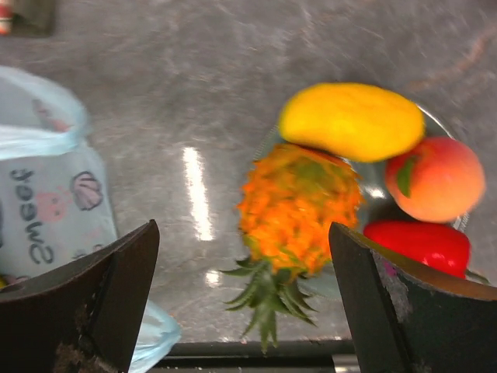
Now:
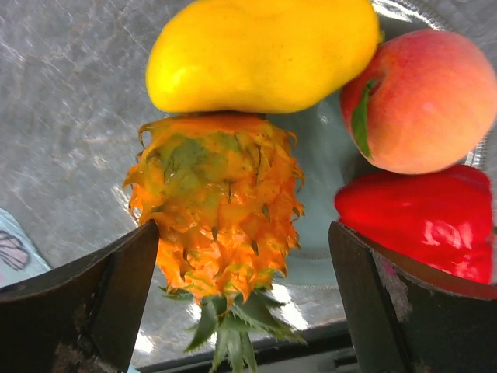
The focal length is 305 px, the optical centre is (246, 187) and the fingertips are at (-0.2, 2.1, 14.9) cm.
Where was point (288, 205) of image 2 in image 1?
[348, 222]
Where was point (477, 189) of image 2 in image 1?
[462, 240]
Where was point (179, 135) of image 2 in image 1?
[305, 158]
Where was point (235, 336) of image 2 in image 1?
[268, 311]
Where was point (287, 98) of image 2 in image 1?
[364, 152]
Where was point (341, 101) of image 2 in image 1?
[386, 166]
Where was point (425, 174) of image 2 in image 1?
[431, 222]
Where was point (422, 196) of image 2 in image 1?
[427, 235]
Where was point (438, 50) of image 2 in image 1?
[457, 149]
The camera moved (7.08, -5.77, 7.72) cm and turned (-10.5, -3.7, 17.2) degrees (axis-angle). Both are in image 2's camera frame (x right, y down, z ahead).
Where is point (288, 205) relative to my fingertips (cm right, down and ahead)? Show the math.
Same point in image 1: (348, 222)
Lens distortion: small
With the camera's turn undone = (348, 222) rotated by (10.5, 3.7, -17.2) degrees = (368, 131)
Parallax in x = 368 - 288 = 80 px
Pixels from centre = 368 - 246 = 122 px
Depth = (focal length × move right - pixels from centre × move ahead) / parallax = (305 × 7.08 - 122 × 7.72) / 80 = (2159.4 - 941.84) / 80 = 1217.56 / 80 = 15.2 cm
Right of the camera = (x - centre x) × depth / focal length = (288 - 246) × 15.2 / 305 = 2.1 cm
Down from the camera = (y - centre y) × depth / focal length = (205 - 187) × 15.2 / 305 = 0.9 cm
From the fingertips = (right, down, depth) - fingertips = (2.1, 0.9, 15.2) - (-0.2, 2.1, 14.9) = (2.3, -1.2, 0.3) cm
Between the fingers? maybe
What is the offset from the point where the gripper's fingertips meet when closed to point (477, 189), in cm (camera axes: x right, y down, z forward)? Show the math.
Same point in image 1: (462, 240)
Lens distortion: small
With the camera's turn undone = (462, 240) rotated by (10.5, 3.7, -17.2) degrees = (492, 113)
Parallax in y = 113 - 189 = -76 px
Pixels from centre = 113 - 187 = -74 px
Depth = (focal length × move down - pixels from centre × move ahead) / parallax = (305 × (-5.77) - (-74) × 7.72) / (-76) = (-1759.85 - (-571.28)) / (-76) = -1188.57 / (-76) = 15.6 cm
Right of the camera ≈ 12.0 cm
Down from the camera ≈ 0.2 cm
From the fingertips = (right, down, depth) - fingertips = (12.0, 0.2, 15.6) - (-0.2, 2.1, 14.9) = (12.2, -1.9, 0.7) cm
Between the fingers? no
